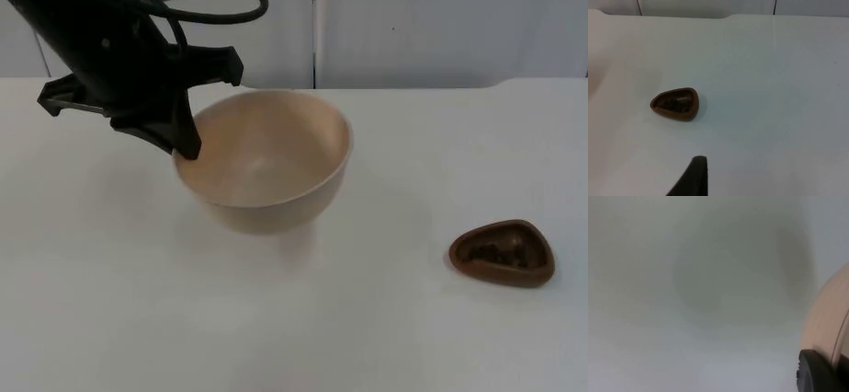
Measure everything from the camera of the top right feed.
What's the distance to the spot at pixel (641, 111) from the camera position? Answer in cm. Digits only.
50
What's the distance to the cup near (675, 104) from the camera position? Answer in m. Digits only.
0.50
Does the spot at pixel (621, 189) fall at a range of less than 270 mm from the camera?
no
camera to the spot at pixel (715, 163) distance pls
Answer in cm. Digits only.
42
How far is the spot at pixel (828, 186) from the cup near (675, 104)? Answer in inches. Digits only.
12
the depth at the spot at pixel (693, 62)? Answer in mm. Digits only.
596
